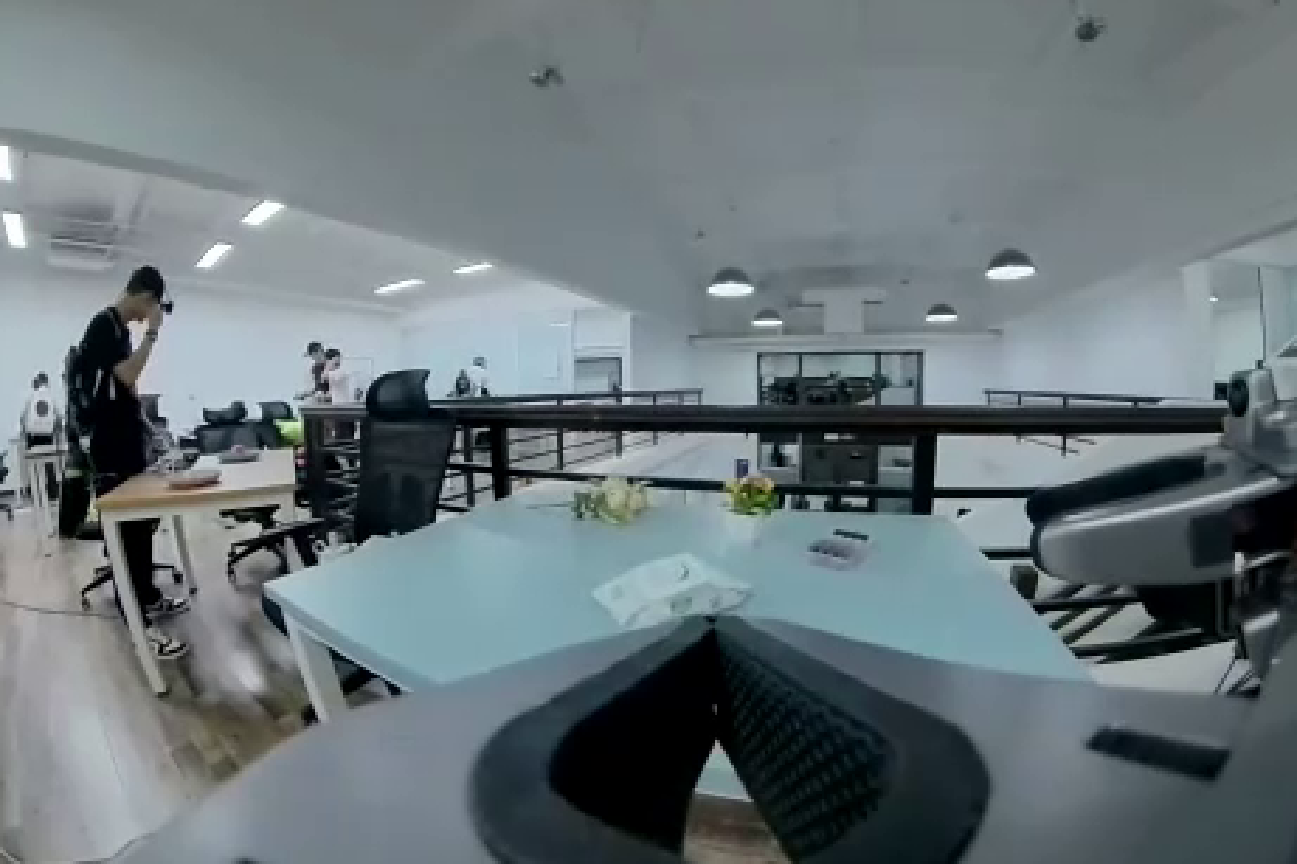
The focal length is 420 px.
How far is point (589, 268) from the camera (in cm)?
423.9
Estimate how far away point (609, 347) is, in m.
5.487
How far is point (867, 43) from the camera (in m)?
2.335
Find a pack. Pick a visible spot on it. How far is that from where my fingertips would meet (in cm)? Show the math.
Where the fingertips would meet: pixel (733, 597), depth ≈ 11.0 cm
Pack: pixel (671, 586), depth ≈ 56.1 cm
Forward = object depth - fingertip depth = 56.1 - 11.0 = 45.1 cm
Right of the fingertips ≈ -5.5 cm
Down from the fingertips ≈ 20.4 cm
Distance = sqrt(forward^2 + right^2 + down^2) = sqrt(45.1^2 + (-5.5)^2 + 20.4^2) = 49.8 cm
